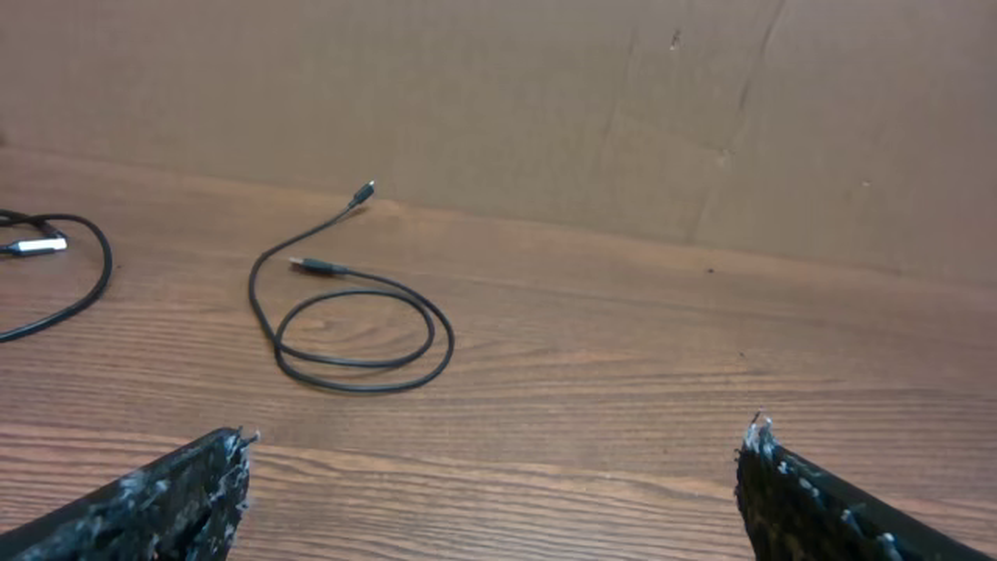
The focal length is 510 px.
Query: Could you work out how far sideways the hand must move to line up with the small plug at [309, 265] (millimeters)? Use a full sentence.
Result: I need to move sideways to line up with the small plug at [309, 265], and the move is 167 millimeters to the left.
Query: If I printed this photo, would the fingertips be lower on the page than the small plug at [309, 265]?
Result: Yes.
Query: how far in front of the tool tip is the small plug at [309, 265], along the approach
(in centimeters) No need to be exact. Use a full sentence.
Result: Looking down the gripper's axis, the fingertips are behind the small plug at [309, 265] by 33 centimeters.
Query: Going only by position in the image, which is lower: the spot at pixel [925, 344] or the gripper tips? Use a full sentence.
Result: In the image, the gripper tips appear lower than the spot at pixel [925, 344].
